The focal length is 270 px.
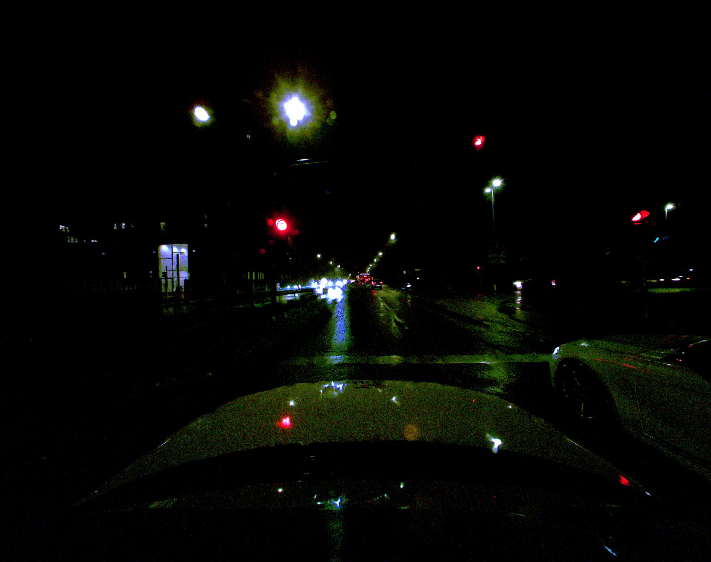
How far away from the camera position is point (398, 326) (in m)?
8.63

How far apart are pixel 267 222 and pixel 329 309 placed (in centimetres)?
624

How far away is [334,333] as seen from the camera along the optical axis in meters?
7.81

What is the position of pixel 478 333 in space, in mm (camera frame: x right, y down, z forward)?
(3295, 1491, 7402)

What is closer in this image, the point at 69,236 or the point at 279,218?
the point at 69,236

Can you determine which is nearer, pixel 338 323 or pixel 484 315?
pixel 338 323

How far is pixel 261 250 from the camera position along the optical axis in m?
63.2

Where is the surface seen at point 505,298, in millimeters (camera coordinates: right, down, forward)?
(9966, 1278, 18332)

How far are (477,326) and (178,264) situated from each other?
30821 mm

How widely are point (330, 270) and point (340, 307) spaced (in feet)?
91.6

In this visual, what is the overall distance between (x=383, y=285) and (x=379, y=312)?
28.9 metres

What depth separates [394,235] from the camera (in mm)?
53350

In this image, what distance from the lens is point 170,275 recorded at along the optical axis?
28.0 m

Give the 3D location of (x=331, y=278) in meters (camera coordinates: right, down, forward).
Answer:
(-4.62, -0.21, 42.18)

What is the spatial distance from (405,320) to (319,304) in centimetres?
566

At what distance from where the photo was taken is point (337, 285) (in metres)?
42.4

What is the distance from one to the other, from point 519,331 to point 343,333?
4985 millimetres

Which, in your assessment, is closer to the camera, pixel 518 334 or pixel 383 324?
pixel 518 334

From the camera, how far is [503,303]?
15.3m

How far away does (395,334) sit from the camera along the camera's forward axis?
7.54 metres

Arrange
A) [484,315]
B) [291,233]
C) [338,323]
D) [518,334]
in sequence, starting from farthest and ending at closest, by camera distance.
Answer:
[484,315], [338,323], [291,233], [518,334]

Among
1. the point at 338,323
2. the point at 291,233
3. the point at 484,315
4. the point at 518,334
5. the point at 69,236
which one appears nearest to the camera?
the point at 69,236

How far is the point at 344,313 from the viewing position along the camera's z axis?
487 inches
